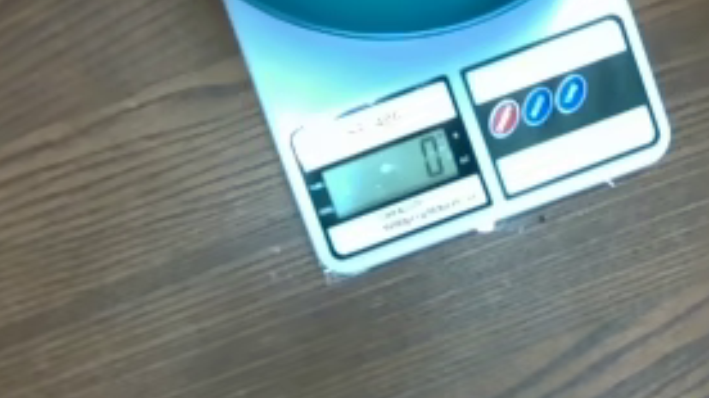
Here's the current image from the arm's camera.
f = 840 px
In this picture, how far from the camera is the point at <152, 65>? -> Maybe 36.1 cm.
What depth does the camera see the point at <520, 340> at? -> The depth is 35.0 cm.
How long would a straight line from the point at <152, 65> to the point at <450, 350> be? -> They're about 17.6 cm apart.
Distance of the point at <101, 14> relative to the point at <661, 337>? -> I get 27.6 cm.
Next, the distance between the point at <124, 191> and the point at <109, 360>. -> The distance is about 7.2 cm.
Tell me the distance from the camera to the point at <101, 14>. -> 36.3 cm from the camera.
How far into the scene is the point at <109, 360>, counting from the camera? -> Estimated at 35.5 cm.
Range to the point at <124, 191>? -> Estimated at 35.8 cm.
